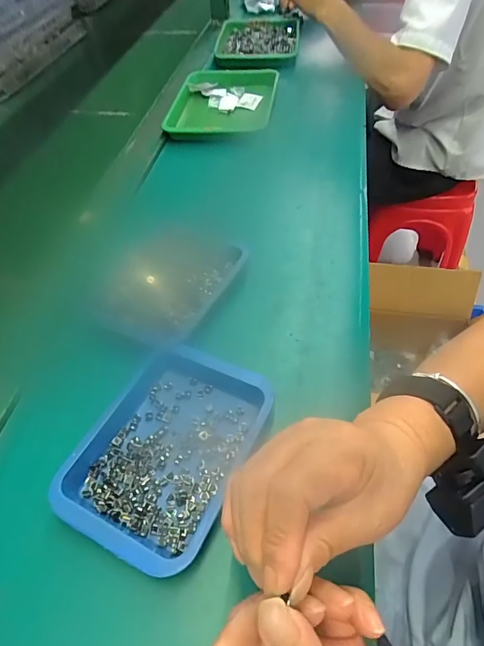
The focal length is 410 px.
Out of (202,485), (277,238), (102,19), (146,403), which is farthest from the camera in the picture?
(102,19)

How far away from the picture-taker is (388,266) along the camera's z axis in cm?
104.0

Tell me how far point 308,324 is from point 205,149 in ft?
1.14

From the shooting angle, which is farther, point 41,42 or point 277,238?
point 41,42

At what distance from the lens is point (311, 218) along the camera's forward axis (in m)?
0.51

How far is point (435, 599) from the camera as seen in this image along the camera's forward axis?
35.3 centimetres

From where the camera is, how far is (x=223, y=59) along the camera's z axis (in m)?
0.81

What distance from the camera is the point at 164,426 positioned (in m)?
0.34

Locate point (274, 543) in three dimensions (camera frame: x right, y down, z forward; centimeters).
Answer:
(1.4, 9.3, 17.5)

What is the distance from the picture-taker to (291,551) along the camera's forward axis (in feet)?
0.57

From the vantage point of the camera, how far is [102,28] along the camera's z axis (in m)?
1.19

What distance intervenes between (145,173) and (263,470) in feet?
1.78

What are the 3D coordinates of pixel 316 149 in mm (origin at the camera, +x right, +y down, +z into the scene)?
(109, -257, 609)

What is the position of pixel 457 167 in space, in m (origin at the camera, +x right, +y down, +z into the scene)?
(0.497, -0.359, 0.952)

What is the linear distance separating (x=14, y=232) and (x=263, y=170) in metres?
0.60

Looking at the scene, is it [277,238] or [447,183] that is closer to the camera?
[277,238]

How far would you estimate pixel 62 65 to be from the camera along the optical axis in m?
0.96

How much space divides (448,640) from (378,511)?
0.19m

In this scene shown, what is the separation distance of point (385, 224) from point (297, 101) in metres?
0.50

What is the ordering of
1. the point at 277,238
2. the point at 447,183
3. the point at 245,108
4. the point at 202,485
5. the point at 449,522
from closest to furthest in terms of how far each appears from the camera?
the point at 449,522 → the point at 202,485 → the point at 277,238 → the point at 245,108 → the point at 447,183

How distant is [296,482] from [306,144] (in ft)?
1.82

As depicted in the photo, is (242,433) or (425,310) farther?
(425,310)

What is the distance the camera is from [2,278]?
88.8 cm
